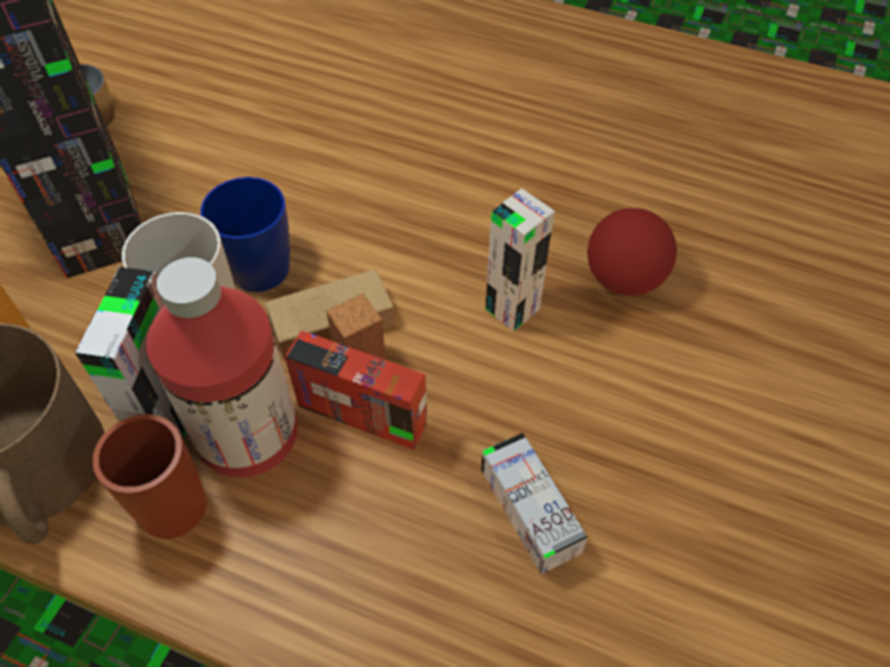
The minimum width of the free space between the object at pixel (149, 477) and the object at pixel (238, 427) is 9 mm.
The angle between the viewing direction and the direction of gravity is 35°.
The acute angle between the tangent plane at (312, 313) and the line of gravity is 90°.
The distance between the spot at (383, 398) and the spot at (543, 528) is 125 mm.
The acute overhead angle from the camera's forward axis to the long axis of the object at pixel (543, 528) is 27°.
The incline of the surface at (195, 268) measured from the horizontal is 0°.
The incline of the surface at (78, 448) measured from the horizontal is 89°.
